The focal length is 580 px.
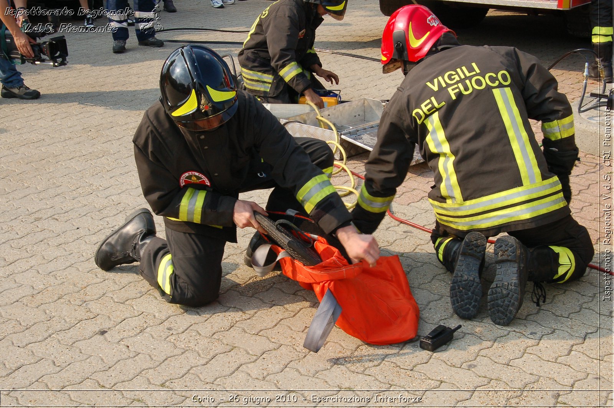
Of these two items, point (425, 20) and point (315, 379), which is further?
point (425, 20)

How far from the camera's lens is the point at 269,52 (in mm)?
5316

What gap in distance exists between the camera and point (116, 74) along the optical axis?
786 centimetres

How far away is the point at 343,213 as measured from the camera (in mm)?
2797

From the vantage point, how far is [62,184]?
15.9 ft

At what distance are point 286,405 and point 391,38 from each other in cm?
201

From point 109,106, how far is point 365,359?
5.05 m

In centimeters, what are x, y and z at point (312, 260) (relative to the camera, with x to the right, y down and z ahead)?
(3, 27, 279)

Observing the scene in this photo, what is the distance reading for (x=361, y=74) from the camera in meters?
7.21

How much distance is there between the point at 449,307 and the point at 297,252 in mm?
916

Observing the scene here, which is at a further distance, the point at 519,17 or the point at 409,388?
the point at 519,17

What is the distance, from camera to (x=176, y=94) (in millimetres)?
2746

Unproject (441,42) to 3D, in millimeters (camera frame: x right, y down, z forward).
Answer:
(724, -869, 3135)

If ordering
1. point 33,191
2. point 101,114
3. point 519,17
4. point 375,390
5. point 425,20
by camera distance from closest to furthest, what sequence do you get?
1. point 375,390
2. point 425,20
3. point 33,191
4. point 101,114
5. point 519,17

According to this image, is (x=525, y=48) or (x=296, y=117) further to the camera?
(x=525, y=48)

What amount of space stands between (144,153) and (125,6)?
6618mm

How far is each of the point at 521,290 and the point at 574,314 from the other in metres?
0.40

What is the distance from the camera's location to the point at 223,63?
2896mm

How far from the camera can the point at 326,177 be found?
9.62ft

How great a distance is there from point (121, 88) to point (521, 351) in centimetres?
604

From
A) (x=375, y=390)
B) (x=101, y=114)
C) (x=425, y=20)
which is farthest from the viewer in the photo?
(x=101, y=114)

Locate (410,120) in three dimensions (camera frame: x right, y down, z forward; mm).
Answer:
(532, -430, 2984)

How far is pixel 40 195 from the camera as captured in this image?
465 cm
